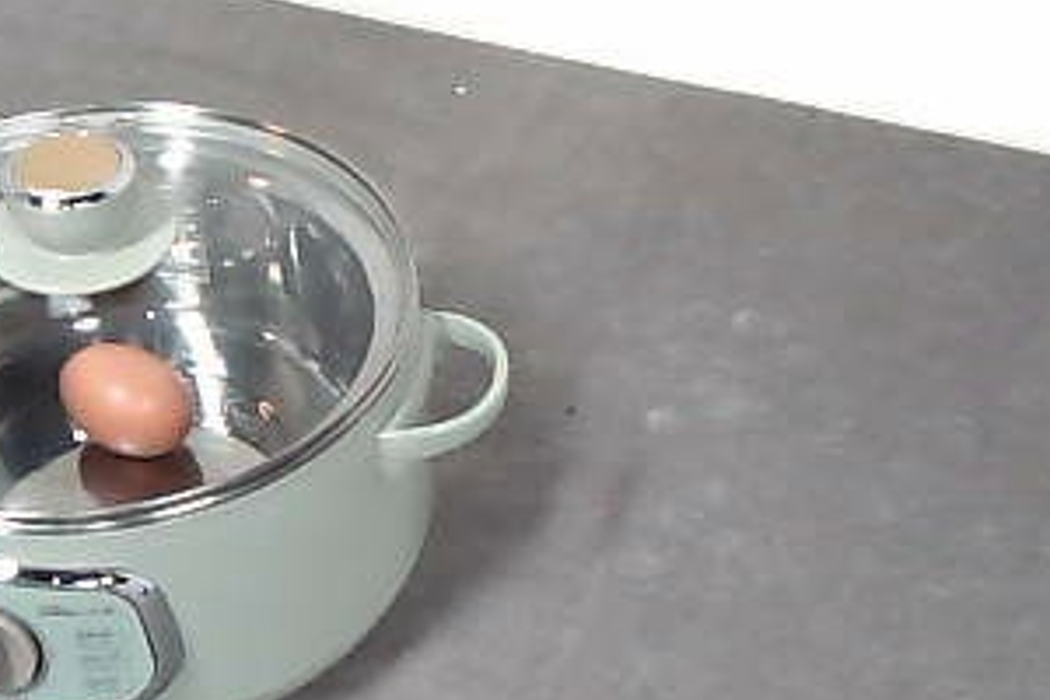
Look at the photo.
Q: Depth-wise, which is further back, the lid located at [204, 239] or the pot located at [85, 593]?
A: lid
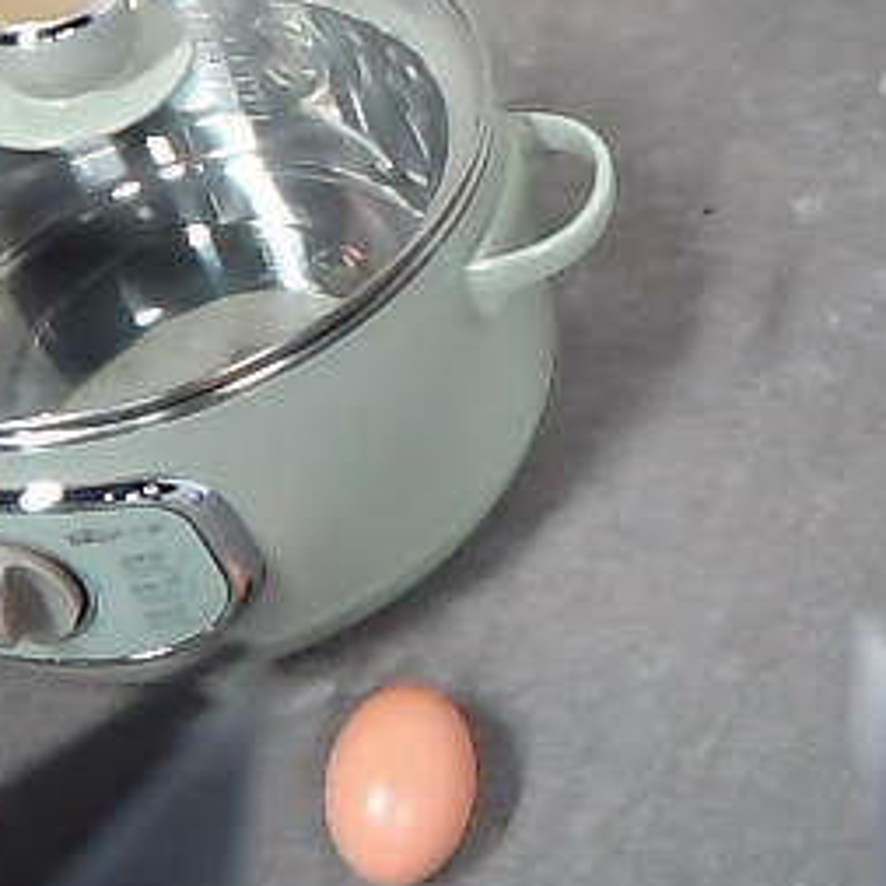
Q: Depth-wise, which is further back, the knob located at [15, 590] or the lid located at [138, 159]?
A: lid
